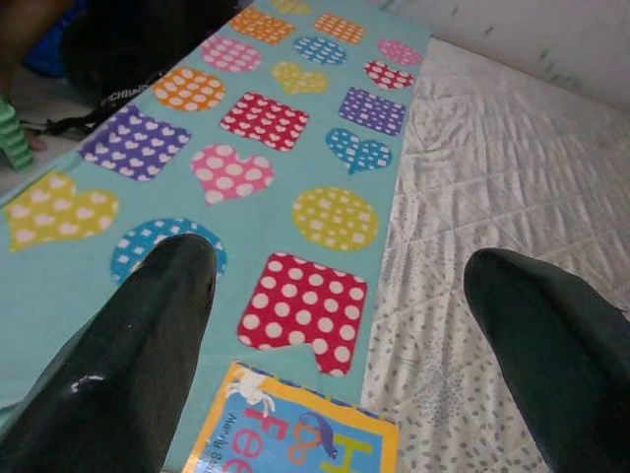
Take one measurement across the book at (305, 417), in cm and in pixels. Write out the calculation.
Physical size ≈ 17.1 cm
Edge pixels: (207, 417), (379, 417)
Apparent size = 379 - 207 = 172 px
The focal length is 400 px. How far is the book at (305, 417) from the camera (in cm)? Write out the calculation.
Depth = focal length * physical size / apparent size = 400 * 17.1 / 172 = 39.8 cm
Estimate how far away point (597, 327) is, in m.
0.063
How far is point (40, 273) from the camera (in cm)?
43.1
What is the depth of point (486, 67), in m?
1.161
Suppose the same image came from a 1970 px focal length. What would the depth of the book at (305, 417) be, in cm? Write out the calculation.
Depth = focal length * physical size / apparent size = 1970 * 17.1 / 172 = 195.9 cm
